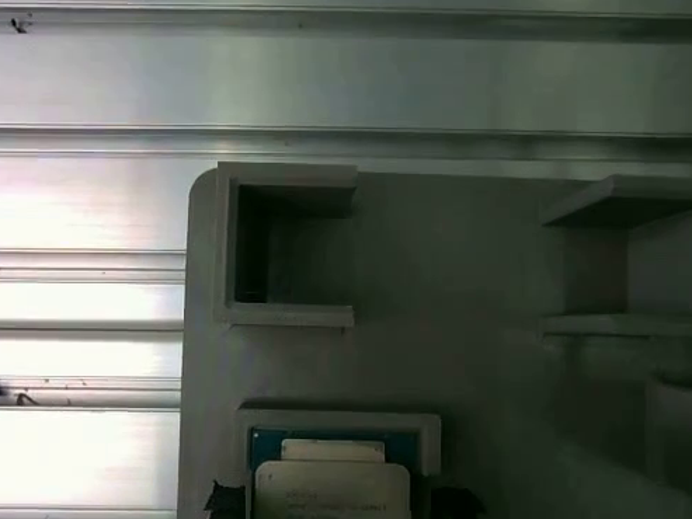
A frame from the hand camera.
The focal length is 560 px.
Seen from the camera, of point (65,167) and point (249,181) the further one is point (65,167).
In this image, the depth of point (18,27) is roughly 17.9 centimeters.
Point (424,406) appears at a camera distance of 16.7 centimeters.
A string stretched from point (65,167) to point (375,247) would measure 10.1 centimeters.
